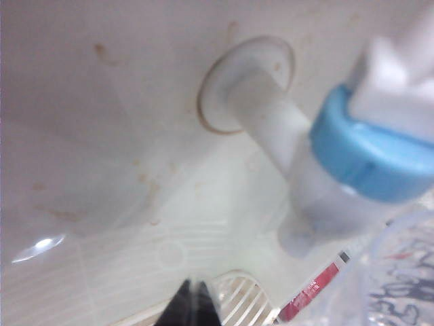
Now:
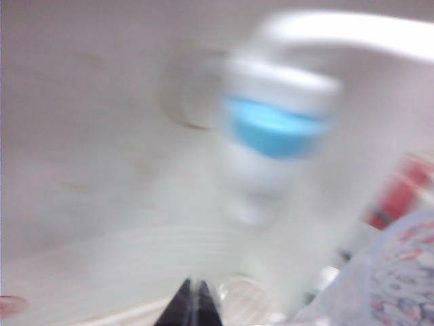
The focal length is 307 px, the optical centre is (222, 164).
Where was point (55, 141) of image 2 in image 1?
[57, 166]
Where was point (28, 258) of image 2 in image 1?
[19, 297]
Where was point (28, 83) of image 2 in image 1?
[20, 91]
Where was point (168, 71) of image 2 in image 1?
[213, 68]
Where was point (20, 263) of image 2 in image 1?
[9, 303]
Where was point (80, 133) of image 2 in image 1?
[91, 153]
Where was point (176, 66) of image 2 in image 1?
[224, 61]
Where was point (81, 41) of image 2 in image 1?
[102, 28]
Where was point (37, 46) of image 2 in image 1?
[34, 36]
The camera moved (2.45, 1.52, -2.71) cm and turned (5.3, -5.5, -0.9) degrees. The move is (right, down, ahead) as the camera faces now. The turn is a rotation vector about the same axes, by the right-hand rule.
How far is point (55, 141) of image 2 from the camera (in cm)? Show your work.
In image 1: (57, 166)
Lens distortion: small
Without the rotation = (57, 166) rotated by (-5.3, 5.5, 0.9) degrees = (92, 192)
Disparity in y = 192 − 141 = 51 px
Pixels from centre = 192 − 164 = 28 px
Depth = (focal length × move down − pixels from centre × move ahead) / disparity = (307 × 1.52 − 28 × (-2.71)) / 51 = (466.64 − (-75.88)) / 51 = 542.52 / 51 = 10.6 cm
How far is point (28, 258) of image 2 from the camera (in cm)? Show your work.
In image 1: (19, 297)
Lens distortion: small
Without the rotation = (19, 297) rotated by (-5.3, 5.5, 0.9) degrees = (49, 320)
Disparity in y = 320 − 258 = 62 px
Pixels from centre = 320 − 164 = 156 px
Depth = (focal length × move down − pixels from centre × move ahead) / disparity = (307 × 1.52 − 156 × (-2.71)) / 62 = (466.64 − (-422.76)) / 62 = 889.4 / 62 = 14.3 cm
